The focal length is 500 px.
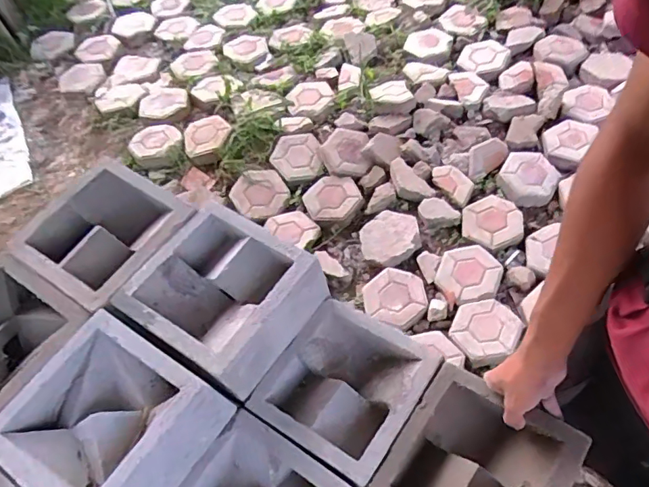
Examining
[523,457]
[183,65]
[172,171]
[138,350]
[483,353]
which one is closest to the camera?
[523,457]

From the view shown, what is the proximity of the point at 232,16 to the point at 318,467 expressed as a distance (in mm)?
2405

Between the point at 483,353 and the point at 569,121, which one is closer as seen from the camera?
the point at 483,353

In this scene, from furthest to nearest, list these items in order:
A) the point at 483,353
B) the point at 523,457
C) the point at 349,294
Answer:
the point at 349,294 → the point at 483,353 → the point at 523,457

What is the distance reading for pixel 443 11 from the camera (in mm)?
2424

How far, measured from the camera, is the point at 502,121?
1.908 meters

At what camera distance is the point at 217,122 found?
1.962 metres

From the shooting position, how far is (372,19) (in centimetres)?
240.9

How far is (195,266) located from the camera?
28.78 inches

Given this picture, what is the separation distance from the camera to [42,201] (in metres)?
1.990

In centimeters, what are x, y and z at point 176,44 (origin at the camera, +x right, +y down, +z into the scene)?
(-64.0, -87.7, 242.4)

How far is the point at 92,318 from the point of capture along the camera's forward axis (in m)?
0.670

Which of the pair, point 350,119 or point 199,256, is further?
point 350,119

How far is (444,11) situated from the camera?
94.76 inches

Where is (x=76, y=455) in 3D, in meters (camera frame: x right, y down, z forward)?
(-0.293, 0.257, 0.611)

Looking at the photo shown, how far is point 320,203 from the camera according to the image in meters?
1.826

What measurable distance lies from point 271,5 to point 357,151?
3.567 feet

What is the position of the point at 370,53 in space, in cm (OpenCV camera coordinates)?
(21.5, -81.3, 222.9)

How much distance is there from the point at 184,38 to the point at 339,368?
2162 mm

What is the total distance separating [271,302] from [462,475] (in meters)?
0.318

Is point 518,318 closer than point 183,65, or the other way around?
point 518,318

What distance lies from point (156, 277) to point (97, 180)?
209 mm

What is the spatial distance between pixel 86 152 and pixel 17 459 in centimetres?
172.3
